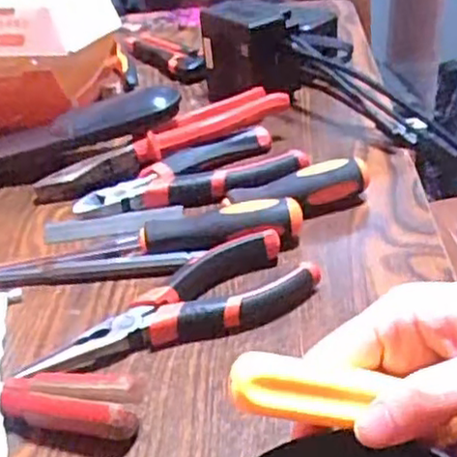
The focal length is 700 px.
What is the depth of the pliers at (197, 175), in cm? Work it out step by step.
Opposite edges: (81, 218), (298, 150)
Real size across the view ≈ 15.2 cm
Size in the image = √((298 − 81)² + (218 − 150)²) = 227 px
Depth = focal length × real size / size in the image = 700 × 15.2 / 227 = 46.9 cm
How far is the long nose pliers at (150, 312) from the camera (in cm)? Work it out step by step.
Opposite edges: (15, 377), (277, 246)
Real size across the view ≈ 15.0 cm
Size in the image = √((277 − 15)² + (377 − 246)²) = 293 px
Depth = focal length × real size / size in the image = 700 × 15.0 / 293 = 35.8 cm
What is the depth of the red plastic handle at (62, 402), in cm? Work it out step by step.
Opposite edges: (0, 402), (137, 408)
Real size across the view ≈ 6.0 cm
Size in the image = √((137 − 0)² + (408 − 402)²) = 137 px
Depth = focal length × real size / size in the image = 700 × 6.0 / 137 = 30.7 cm
